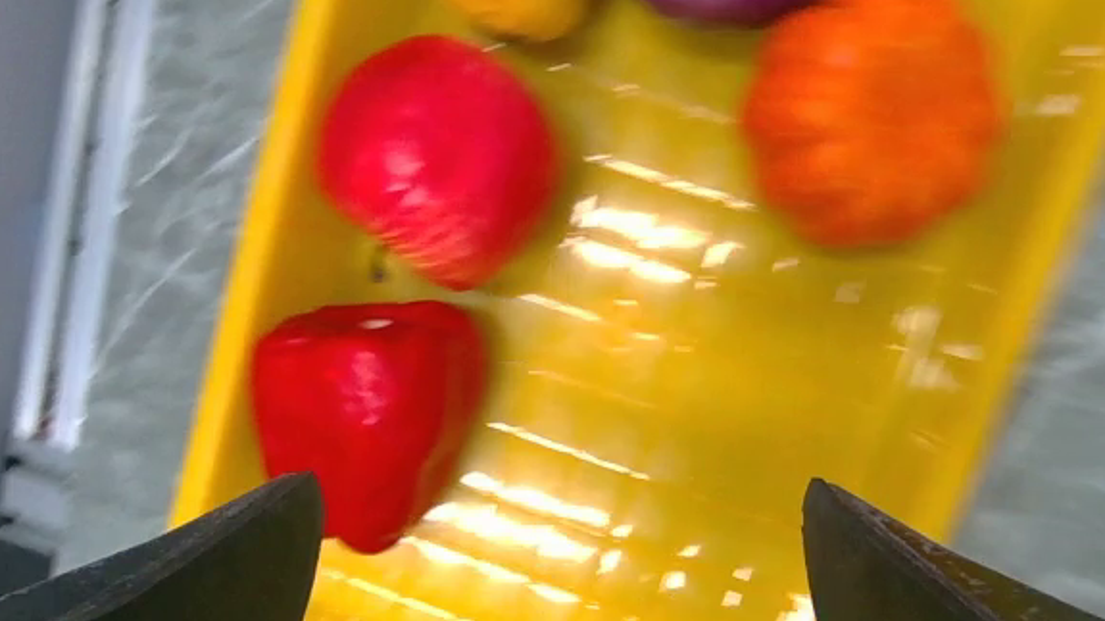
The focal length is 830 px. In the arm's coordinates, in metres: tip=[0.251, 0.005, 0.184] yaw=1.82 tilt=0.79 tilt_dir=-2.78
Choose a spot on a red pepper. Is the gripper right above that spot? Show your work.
Red pepper: at (368, 370)
Going straight down, the gripper lands at: (632, 398)
Offset right in the image ≈ -0.079 m
Offset up in the image ≈ 0.014 m
Image right, in the arm's axes = (cos(yaw), sin(yaw)) = (cos(1.82), sin(1.82)) = (-0.247, 0.969)
Image up, in the arm's axes = (-sin(yaw), cos(yaw)) = (-0.969, -0.247)
Move = offset right · image right + offset up · image up = -0.079 · (-0.247, 0.969) + 0.014 · (-0.969, -0.247) = (0.006, -0.080) m
Goal = tip + move = (0.251, 0.005) + (0.006, -0.080) = (0.257, -0.075) m
Length of the move = √(0.006² + (-0.080)²) = 0.080 m
Lined up (within 0.02 m)? 0.080 ≥ 0.02, so no
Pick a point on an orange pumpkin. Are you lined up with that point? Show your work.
Orange pumpkin: at (871, 104)
Going straight down, the gripper lands at: (632, 398)
Offset right in the image ≈ 0.072 m
Offset up in the image ≈ 0.094 m
Image right, in the arm's axes = (cos(yaw), sin(yaw)) = (cos(1.82), sin(1.82)) = (-0.247, 0.969)
Image up, in the arm's axes = (-sin(yaw), cos(yaw)) = (-0.969, -0.247)
Move = offset right · image right + offset up · image up = 0.072 · (-0.247, 0.969) + 0.094 · (-0.969, -0.247) = (-0.109, 0.047) m
Goal = tip + move = (0.251, 0.005) + (-0.109, 0.047) = (0.142, 0.052) m
Length of the move = √((-0.109)² + 0.047²) = 0.119 m
Lined up (within 0.02 m)? 0.119 ≥ 0.02, so no
